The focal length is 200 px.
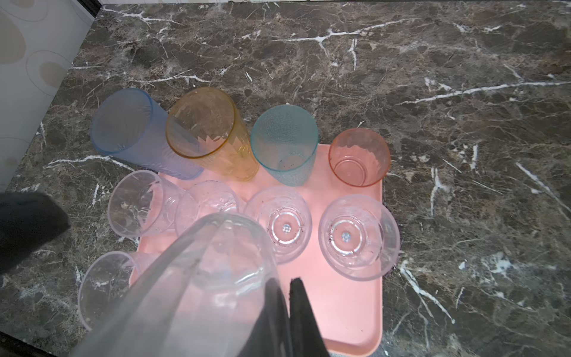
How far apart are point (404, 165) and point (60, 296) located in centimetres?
61.2

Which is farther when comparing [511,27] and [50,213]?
[511,27]

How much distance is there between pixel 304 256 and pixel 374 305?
0.109m

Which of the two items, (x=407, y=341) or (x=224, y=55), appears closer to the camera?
(x=407, y=341)

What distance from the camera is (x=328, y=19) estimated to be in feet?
1.362

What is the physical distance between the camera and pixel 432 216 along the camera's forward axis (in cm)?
29.1

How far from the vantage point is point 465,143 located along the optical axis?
31.1 cm

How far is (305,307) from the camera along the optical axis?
7.4 centimetres

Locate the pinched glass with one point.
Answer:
(201, 278)

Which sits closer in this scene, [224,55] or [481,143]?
[481,143]

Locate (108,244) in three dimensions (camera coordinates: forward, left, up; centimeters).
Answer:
(35.5, 31.5, -11.2)

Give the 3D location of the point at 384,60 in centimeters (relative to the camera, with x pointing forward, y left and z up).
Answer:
(37.0, -18.4, 20.2)

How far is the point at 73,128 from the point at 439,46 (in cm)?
76.1

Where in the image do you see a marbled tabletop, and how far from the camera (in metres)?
(463, 155), 0.307 metres

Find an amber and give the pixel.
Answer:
(201, 123)

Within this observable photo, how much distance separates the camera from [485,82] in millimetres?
331

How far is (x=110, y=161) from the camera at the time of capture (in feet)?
1.317

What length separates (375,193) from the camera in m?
0.304

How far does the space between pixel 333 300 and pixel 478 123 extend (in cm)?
34.0

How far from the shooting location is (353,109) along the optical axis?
1.161ft
